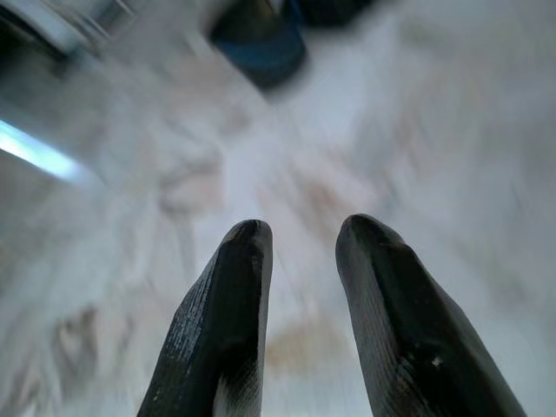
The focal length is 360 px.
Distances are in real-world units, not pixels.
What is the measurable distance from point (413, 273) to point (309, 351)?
0.79m

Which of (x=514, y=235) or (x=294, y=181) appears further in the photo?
(x=294, y=181)

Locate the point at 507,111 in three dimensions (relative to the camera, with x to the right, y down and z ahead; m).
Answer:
(0.530, -0.226, 0.814)

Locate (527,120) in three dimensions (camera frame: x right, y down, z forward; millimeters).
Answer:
(566, -201, 798)

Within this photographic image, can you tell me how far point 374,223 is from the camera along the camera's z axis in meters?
0.09

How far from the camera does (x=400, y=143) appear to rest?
888 millimetres

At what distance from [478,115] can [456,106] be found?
55 millimetres

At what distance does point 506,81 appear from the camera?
83.0 cm

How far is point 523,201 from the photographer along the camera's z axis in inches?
30.88

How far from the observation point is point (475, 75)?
864mm

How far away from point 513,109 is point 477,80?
112mm

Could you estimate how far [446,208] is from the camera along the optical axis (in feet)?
2.66

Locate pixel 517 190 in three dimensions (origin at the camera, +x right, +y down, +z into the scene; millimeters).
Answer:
(535, -39, 788)

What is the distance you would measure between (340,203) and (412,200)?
0.17 metres

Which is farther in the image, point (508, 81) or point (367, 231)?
point (508, 81)

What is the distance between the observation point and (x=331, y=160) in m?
0.98

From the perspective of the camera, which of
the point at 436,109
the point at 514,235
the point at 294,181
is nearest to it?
the point at 514,235

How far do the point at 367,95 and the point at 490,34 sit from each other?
330 mm

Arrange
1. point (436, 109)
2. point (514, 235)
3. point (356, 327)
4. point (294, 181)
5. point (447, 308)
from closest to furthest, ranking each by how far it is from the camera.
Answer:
point (447, 308) < point (356, 327) < point (514, 235) < point (436, 109) < point (294, 181)

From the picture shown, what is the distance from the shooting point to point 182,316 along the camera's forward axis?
0.210 ft

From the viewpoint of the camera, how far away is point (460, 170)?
0.82 meters

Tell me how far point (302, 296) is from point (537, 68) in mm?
771

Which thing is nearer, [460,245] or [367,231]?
[367,231]
